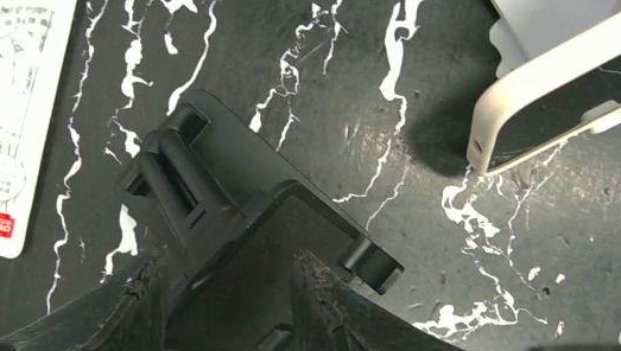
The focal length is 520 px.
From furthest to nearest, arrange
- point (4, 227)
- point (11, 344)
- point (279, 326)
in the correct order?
point (4, 227), point (279, 326), point (11, 344)

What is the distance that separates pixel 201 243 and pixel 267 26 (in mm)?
135

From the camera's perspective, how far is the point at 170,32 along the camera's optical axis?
25.5 centimetres

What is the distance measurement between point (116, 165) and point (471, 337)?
194 mm

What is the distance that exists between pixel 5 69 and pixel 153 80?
0.08m

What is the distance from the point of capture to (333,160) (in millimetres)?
254

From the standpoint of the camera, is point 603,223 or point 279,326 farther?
point 603,223

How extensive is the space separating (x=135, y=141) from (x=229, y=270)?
128 millimetres

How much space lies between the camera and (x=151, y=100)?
0.26m

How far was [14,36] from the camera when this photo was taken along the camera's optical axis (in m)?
0.25

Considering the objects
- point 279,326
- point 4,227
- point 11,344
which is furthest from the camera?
point 4,227

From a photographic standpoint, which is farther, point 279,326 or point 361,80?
point 361,80

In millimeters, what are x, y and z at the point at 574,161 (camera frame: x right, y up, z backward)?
(119, 6, -254)

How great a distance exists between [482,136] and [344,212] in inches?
3.35

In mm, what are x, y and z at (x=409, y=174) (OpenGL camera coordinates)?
(46, 0, -254)

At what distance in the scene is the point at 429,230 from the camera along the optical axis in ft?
0.83

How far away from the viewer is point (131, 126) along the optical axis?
0.26 meters

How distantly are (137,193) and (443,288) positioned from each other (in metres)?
0.15

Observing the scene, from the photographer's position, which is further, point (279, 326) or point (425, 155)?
point (425, 155)

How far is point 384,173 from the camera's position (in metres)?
0.25

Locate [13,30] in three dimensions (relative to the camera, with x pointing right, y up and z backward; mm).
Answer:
(-154, 76, -250)

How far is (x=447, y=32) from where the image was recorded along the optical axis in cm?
25.4

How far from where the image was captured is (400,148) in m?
0.25
